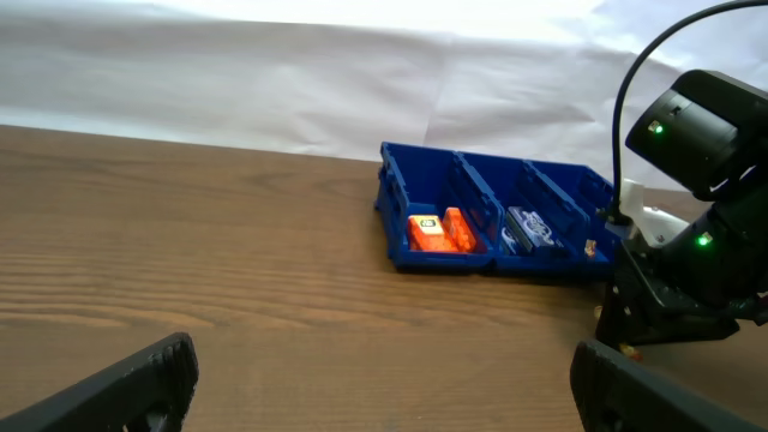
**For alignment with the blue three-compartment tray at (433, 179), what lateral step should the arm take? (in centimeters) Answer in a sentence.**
I'd say 4.9 cm to the right.

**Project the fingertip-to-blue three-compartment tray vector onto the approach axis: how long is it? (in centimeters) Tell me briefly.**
About 41.5 cm, forward only.

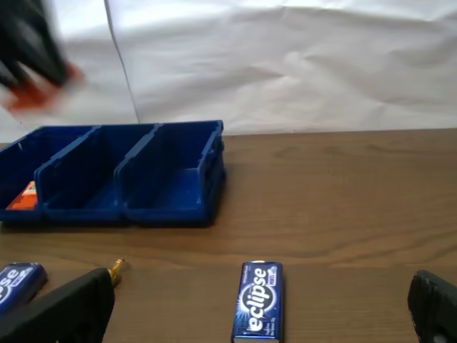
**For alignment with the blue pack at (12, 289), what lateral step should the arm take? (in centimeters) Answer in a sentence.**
I'd say 23.4 cm to the left.

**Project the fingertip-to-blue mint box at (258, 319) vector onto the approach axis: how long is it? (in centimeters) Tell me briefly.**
About 8.8 cm, forward only.

